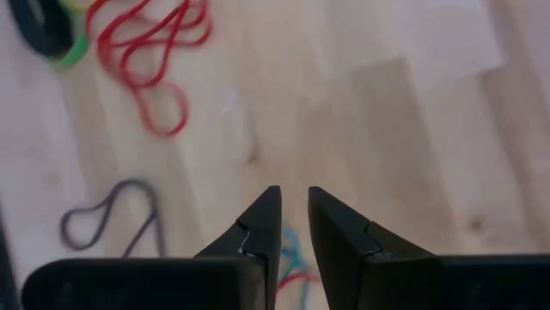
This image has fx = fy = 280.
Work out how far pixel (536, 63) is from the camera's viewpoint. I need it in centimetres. 13.2 cm
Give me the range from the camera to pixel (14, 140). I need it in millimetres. 187 mm
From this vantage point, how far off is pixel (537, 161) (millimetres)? 133 mm
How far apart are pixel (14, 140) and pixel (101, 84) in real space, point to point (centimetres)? 7.7 cm
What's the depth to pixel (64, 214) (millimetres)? 181 mm
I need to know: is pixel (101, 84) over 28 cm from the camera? no
